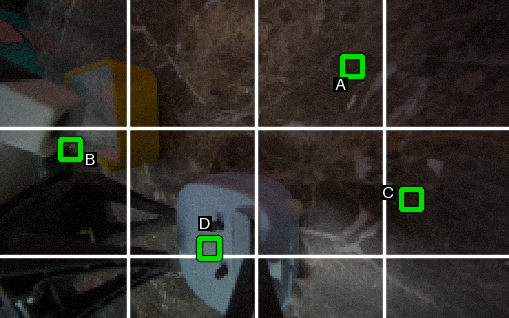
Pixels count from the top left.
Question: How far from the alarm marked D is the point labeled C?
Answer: Approximately 11.9 cm.

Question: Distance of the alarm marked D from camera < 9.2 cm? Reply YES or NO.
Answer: NO.

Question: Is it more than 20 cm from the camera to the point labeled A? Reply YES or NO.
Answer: NO.

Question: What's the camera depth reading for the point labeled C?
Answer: Approximately 9.4 cm.

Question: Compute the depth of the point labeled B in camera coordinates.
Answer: Approximately 38.7 cm.

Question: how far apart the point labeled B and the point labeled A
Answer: Approximately 53.5 cm.

